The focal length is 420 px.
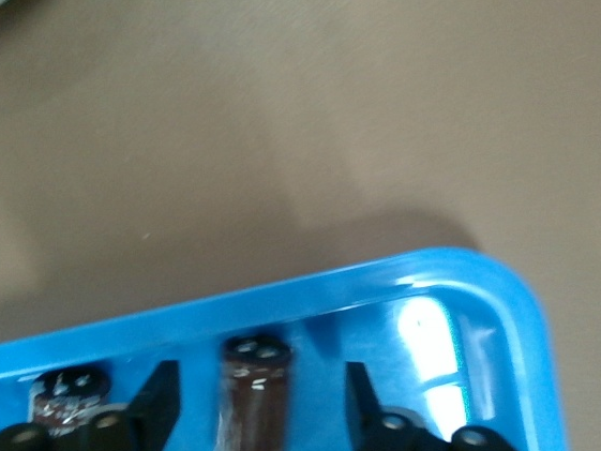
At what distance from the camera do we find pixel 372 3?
158 millimetres

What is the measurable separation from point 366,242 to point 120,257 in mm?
104

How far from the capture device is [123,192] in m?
0.171

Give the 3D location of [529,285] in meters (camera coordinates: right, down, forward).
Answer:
(0.093, 0.024, 0.170)

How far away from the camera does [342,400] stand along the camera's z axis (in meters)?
0.178

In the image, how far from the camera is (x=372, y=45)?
0.160 metres

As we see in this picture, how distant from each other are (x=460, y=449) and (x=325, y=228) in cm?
9.2

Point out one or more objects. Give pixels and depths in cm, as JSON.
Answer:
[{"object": "dark brown electrolytic capacitor", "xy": [254, 416], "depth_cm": 15.3}, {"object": "tray", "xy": [370, 281], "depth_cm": 13.9}]

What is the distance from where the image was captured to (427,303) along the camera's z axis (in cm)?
16.9

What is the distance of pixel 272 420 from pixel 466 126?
0.136 m

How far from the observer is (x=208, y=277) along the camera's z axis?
0.174 meters

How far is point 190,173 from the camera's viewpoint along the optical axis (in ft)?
0.554

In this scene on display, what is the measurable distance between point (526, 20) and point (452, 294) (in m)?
0.104

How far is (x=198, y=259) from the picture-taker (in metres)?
0.173

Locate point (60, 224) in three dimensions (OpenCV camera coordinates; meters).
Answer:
(-0.103, 0.000, 0.173)
